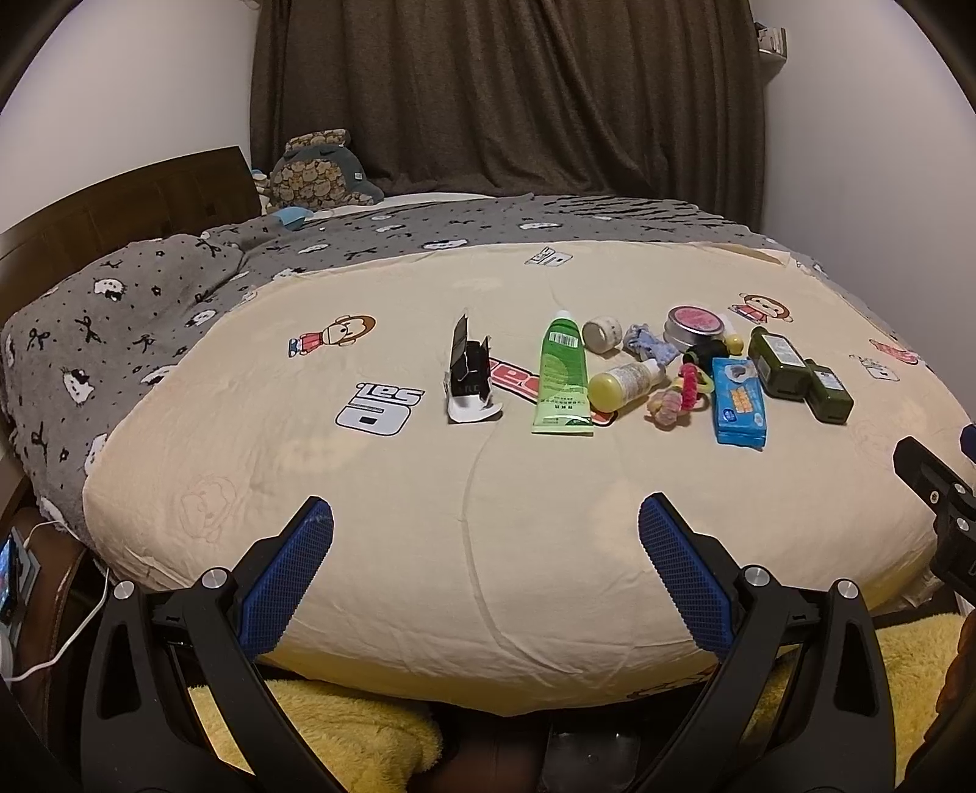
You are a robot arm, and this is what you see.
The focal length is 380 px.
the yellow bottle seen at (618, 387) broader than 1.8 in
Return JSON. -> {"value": false}
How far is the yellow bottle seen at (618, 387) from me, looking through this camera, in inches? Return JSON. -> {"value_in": 10.5}
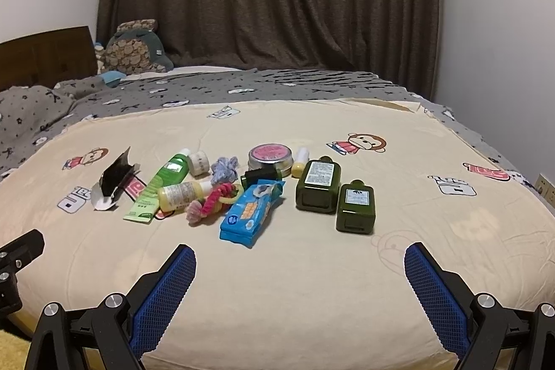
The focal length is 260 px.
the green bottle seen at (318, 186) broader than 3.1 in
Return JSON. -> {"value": false}
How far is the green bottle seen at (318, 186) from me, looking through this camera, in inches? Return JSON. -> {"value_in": 11.5}
